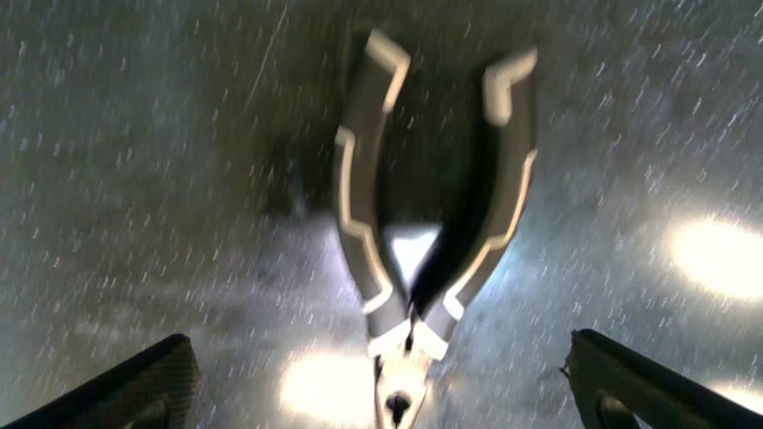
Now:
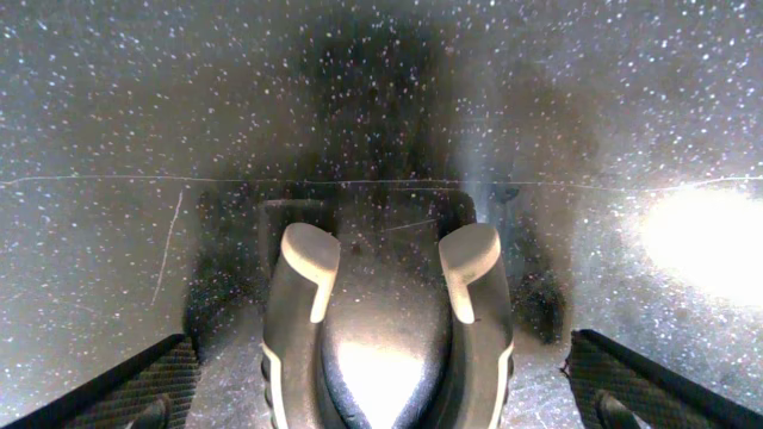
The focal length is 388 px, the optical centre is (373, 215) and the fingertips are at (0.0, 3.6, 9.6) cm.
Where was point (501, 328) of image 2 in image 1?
[529, 133]
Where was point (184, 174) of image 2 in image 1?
out of view
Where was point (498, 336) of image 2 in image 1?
[526, 141]
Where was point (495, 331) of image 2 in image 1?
[523, 136]
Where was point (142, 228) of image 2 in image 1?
[249, 37]
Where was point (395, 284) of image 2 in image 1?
[442, 113]
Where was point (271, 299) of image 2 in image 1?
[351, 93]
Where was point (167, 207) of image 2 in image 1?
[273, 17]
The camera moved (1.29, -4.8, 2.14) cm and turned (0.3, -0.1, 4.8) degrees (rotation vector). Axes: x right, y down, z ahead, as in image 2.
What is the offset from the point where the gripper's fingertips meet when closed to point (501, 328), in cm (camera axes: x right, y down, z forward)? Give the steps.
In image 1: (529, 133)
Lens distortion: small
Without the rotation = (529, 133) rotated by (-0.3, 0.1, -4.8) degrees = (522, 122)
Disparity in y = 122 - 328 = -206 px
Pixels from centre = 122 - 215 = -93 px
Depth = (focal length * move down - pixels from centre * move ahead) / disparity = (388 * (-4.8) - (-93) * 2.14) / (-206) = (-1862.4 - (-199.02)) / (-206) = -1663.38 / (-206) = 8.1 cm
Right of the camera = (x - centre x) * depth / focal length = (501 - 373) * 8.1 / 388 = 2.7 cm
Down from the camera = (y - centre y) * depth / focal length = (328 - 215) * 8.1 / 388 = 2.4 cm
Offset = (right, down, depth) - fingertips = (2.7, 2.4, 8.1) - (0.0, 3.6, 9.6) = (2.7, -1.2, -1.5) cm
Is that point where the fingertips would close? maybe
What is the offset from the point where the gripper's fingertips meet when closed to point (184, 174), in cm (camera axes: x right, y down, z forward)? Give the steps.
In image 1: out of view, so can't triangulate
Estimated depth ≈ 8.1 cm
Right of the camera = (x - centre x) * depth / focal length = (184 - 373) * 8.1 / 388 = -3.9 cm
Down from the camera = (y - centre y) * depth / focal length = (174 - 215) * 8.1 / 388 = -0.9 cm
Offset = (right, down, depth) - fingertips = (-3.9, -0.9, 8.1) - (0.0, 3.6, 9.6) = (-3.9, -4.5, -1.5) cm
Is that point where the fingertips would close? no
